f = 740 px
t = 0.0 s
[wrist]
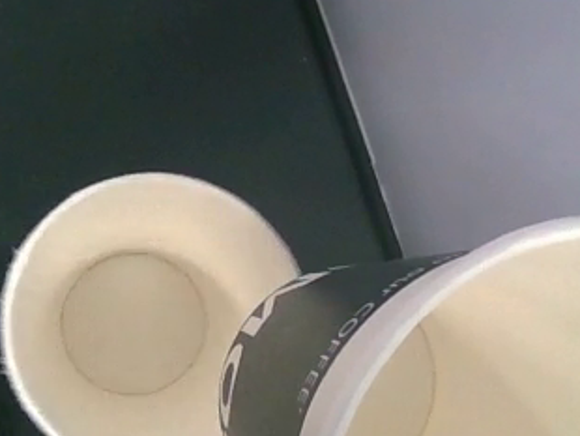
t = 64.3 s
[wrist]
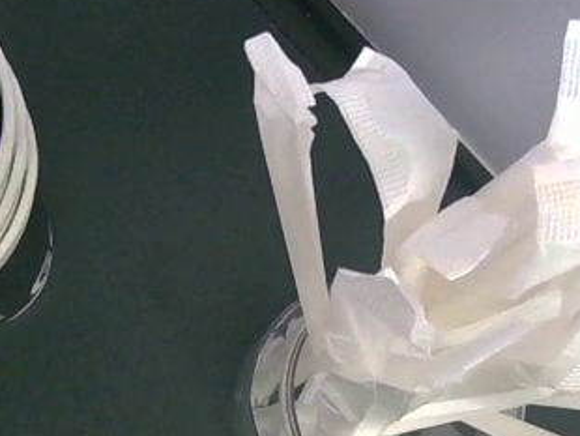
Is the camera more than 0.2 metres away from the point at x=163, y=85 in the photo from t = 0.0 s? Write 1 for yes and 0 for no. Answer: 1
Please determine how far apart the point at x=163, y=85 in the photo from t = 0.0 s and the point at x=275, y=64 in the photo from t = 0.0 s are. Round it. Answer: About 0.08 metres apart.
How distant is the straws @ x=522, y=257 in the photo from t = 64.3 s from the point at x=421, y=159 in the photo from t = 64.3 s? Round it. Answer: Around 0.02 metres, point to point.
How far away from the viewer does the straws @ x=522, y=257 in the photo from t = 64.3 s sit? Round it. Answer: It's roughly 0.10 metres from the lens.
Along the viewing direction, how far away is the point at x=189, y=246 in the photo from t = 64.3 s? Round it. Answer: Close to 0.31 metres.
